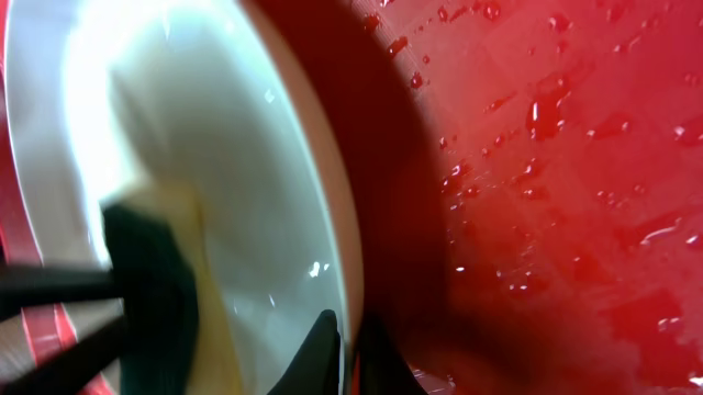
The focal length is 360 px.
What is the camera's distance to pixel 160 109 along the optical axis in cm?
12.4

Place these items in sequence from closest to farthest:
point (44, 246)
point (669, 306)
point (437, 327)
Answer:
1. point (669, 306)
2. point (437, 327)
3. point (44, 246)

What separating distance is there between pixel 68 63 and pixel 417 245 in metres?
0.17

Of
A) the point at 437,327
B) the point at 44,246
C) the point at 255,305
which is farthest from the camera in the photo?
the point at 44,246

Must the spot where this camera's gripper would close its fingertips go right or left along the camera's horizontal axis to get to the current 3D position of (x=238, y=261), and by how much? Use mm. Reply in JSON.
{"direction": "left", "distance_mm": 36}

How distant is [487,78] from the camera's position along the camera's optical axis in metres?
0.07

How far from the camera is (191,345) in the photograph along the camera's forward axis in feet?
0.42

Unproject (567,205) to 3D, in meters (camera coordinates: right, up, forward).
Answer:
(0.041, -0.002, 0.066)

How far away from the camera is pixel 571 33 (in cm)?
6.0

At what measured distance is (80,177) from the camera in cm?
17.2

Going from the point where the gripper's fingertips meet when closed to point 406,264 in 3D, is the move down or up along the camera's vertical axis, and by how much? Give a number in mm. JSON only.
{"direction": "up", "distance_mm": 18}

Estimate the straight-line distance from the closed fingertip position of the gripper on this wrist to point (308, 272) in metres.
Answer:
0.02

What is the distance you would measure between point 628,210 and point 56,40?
0.21 m

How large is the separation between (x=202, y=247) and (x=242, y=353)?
0.04 m

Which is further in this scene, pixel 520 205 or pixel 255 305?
pixel 255 305

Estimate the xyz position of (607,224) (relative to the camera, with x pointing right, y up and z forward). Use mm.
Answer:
(46, -5, 63)

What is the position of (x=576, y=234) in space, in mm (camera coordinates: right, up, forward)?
(43, -7, 66)

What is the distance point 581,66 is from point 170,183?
0.416ft

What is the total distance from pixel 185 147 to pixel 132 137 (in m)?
0.04

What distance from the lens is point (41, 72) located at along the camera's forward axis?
0.16m

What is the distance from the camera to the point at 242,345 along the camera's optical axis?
0.411ft

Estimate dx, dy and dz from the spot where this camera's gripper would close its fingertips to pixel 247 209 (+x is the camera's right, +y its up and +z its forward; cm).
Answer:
(-3.1, 3.1, 1.5)

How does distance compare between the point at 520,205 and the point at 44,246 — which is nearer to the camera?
the point at 520,205

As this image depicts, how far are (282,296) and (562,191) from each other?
0.08 meters

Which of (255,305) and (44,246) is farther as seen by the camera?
(44,246)

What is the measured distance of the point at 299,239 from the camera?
0.10 meters

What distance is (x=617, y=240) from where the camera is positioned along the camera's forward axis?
0.206ft
